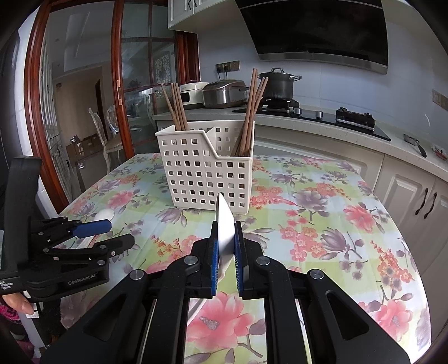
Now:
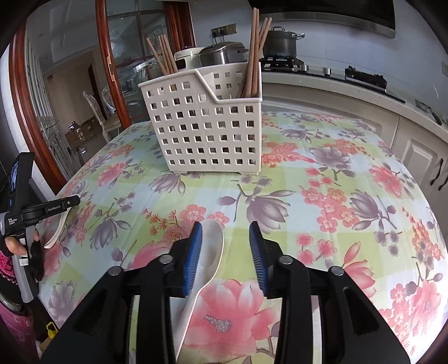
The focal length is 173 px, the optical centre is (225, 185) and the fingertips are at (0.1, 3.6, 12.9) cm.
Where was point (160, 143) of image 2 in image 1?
[168, 183]
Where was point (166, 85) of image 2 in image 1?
[178, 138]
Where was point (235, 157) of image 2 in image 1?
[229, 200]
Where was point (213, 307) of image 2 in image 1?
[206, 310]
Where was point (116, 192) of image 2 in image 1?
[126, 218]
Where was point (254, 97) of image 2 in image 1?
[246, 156]
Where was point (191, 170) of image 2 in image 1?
[192, 207]
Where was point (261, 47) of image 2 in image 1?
[257, 104]
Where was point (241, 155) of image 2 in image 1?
[233, 199]
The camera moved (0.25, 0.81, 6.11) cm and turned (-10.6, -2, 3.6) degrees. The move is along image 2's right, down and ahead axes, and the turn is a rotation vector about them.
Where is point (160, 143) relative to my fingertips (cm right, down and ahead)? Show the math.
Same point in image 1: (168, 183)
Lens distortion: too large to triangulate
Depth ~ 23.1 cm
Right of the camera ~ -9.2 cm
Down from the camera ~ -5.9 cm
From the fingertips = (right, down, depth) - fingertips = (-9.2, -5.9, 23.1) - (0.1, 3.6, 12.9) = (-9.3, -9.5, 10.2) cm
If I closed now, would that point be between the fingertips? no
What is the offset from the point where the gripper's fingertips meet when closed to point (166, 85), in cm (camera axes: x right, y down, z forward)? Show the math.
Same point in image 1: (178, 138)
Lens distortion: too large to triangulate
Depth ~ 17.1 cm
Right of the camera ~ -6.9 cm
Down from the camera ~ -11.7 cm
From the fingertips = (right, down, depth) - fingertips = (-6.9, -11.7, 17.1) - (0.1, 3.6, 12.9) = (-7.0, -15.3, 4.2) cm
If I closed now, would that point be between the fingertips? no
